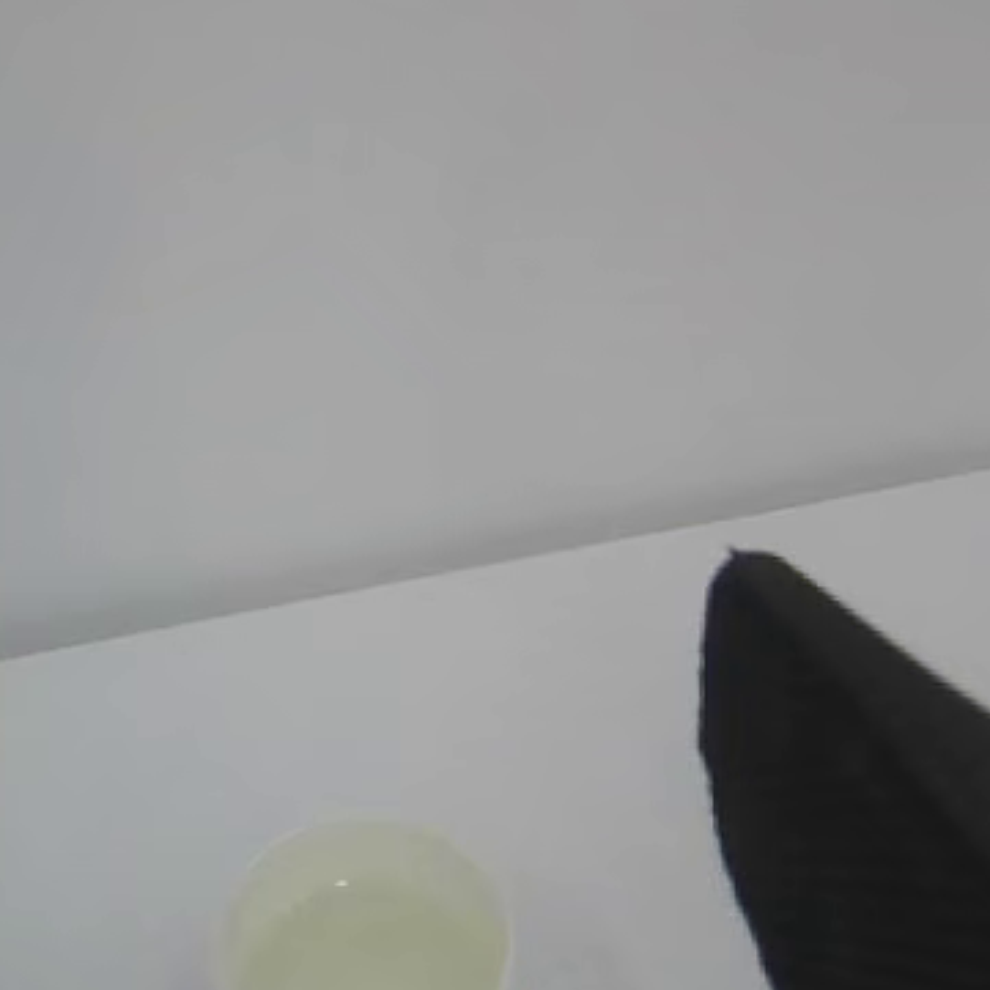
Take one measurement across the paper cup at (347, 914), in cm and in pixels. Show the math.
Real size ≈ 6.5 cm
Edge pixels: (231, 914), (503, 914)
Apparent size = 503 - 231 = 272 px
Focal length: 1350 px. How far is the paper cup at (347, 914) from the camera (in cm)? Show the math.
Distance = focal length × real size / apparent size = 1350 × 6.5 / 272 = 32.3 cm
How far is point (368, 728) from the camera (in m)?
0.495
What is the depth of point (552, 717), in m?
0.497
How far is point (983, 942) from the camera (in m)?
0.073
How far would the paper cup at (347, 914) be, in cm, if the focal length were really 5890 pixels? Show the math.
Distance = focal length × real size / apparent size = 5890 × 6.5 / 272 = 140.8 cm
